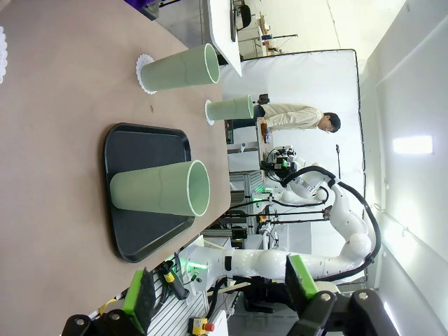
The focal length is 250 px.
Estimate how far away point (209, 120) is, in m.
0.98
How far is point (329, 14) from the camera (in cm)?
320.6
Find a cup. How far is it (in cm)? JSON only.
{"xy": [176, 188], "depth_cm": 35.4}
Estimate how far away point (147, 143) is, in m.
0.54
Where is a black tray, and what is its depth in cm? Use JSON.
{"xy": [134, 147], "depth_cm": 49.3}
